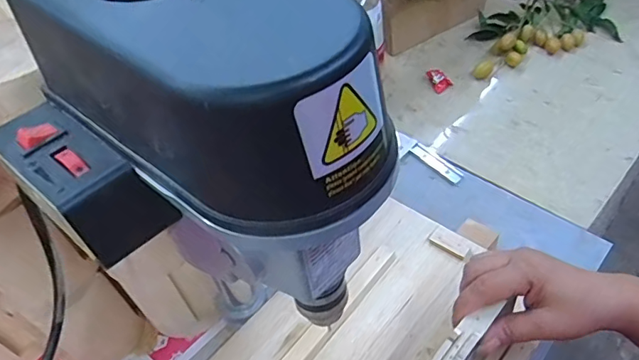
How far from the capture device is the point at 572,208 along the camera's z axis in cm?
53.8

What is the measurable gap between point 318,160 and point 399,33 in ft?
2.07

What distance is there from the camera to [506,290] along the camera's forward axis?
33.5 centimetres

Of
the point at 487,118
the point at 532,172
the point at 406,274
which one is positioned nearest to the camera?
the point at 406,274

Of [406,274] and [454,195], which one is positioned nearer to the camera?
[406,274]

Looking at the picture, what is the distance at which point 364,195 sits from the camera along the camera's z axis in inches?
7.60

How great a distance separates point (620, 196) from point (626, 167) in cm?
3.8

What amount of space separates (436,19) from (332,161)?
0.68 metres

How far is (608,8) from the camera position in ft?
2.61

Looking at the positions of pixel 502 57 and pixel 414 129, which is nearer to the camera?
pixel 414 129

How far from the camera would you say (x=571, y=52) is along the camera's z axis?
73.1 centimetres

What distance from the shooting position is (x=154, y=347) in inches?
19.27

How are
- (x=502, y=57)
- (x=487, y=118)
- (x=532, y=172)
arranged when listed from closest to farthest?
(x=532, y=172), (x=487, y=118), (x=502, y=57)

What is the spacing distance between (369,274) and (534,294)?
0.566ft

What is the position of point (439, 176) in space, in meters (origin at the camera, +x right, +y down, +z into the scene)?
(0.148, -0.005, 0.597)

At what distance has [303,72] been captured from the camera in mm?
158

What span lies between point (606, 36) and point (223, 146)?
2.541ft

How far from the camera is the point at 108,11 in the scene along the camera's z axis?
202 mm

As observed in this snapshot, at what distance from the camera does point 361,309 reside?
1.478 ft

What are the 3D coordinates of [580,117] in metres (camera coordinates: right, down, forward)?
(0.355, -0.086, 0.640)

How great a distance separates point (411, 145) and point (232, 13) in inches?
18.53

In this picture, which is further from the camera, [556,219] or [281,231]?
[556,219]

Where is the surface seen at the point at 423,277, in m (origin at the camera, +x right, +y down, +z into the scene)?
(0.100, 0.093, 0.463)
